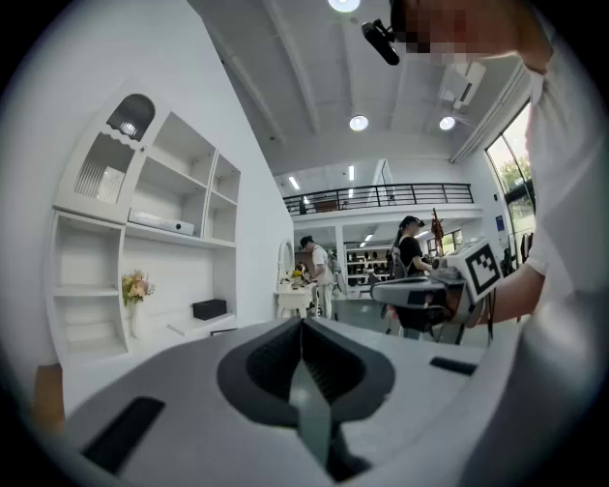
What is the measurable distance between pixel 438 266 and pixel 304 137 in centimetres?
593.8

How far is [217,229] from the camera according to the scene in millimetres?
1048

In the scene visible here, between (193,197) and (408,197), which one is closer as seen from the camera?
(193,197)

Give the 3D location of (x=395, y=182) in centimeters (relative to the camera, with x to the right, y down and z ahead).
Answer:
(323.7, -218.3, 445.8)

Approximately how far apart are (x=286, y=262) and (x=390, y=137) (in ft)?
18.12

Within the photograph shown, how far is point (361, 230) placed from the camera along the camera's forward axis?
4960 millimetres

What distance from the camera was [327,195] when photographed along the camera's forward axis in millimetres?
5127

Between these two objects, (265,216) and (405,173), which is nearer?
(265,216)

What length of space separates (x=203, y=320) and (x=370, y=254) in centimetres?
509.2

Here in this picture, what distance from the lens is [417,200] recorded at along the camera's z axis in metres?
4.14

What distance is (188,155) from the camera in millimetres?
773

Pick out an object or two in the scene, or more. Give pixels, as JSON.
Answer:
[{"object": "person", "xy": [409, 251]}]

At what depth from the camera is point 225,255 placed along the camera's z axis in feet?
3.31

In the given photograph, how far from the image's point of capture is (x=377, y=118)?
361.4 cm

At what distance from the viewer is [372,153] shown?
14.202 ft

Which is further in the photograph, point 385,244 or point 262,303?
point 385,244

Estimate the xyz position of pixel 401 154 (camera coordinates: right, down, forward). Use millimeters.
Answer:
(3418, -3155, 4101)

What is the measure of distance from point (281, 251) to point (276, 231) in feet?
1.12
